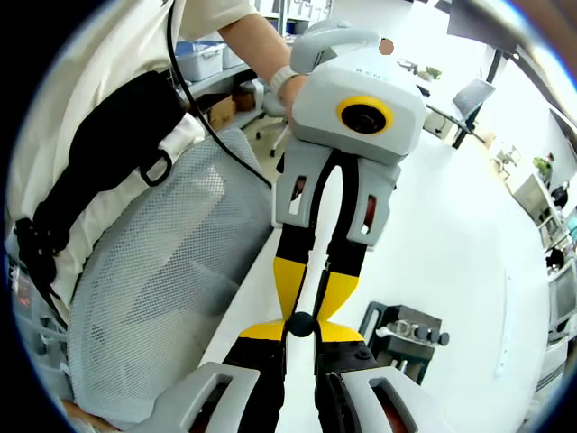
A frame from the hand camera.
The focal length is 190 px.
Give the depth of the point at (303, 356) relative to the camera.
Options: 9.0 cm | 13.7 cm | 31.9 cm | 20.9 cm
20.9 cm
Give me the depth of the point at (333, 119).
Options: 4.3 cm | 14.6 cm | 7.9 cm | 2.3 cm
7.9 cm
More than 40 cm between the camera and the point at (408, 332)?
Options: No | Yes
No
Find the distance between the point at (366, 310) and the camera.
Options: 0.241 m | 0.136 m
0.241 m
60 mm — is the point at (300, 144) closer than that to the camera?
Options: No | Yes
No
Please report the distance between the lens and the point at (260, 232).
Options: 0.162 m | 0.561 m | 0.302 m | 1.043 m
0.302 m
